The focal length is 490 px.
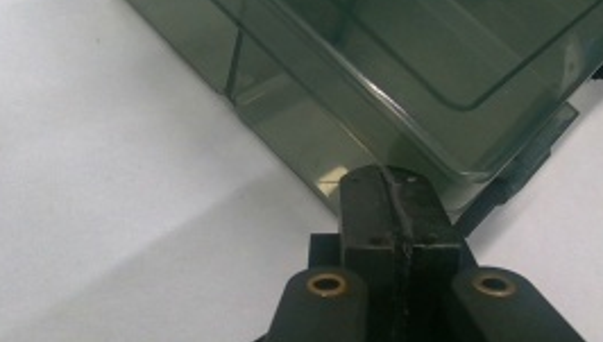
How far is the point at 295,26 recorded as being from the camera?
0.107 meters

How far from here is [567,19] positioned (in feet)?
0.514

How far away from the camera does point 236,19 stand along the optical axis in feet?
0.382

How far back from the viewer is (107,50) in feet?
0.479

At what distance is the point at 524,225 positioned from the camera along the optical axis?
153 millimetres

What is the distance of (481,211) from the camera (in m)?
0.127

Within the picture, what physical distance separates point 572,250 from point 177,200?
123mm

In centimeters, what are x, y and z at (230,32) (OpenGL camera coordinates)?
(-1.7, 3.4, -12.5)

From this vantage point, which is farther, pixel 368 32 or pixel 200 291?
pixel 368 32

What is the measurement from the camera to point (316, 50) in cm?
10.6

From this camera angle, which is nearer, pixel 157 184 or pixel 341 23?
pixel 157 184

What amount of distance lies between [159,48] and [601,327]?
0.156 meters

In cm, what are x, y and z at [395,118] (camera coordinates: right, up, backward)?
(1.9, 1.1, -10.0)

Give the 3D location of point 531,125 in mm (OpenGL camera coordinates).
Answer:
(54, 11, -113)

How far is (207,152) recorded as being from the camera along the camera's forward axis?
13.6 cm

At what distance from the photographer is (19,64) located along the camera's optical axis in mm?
136

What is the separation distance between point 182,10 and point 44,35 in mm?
41

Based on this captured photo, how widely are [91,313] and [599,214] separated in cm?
16.1

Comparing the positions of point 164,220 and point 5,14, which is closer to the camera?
point 164,220

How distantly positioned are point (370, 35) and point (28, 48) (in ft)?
0.310

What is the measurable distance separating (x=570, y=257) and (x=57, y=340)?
14.5cm
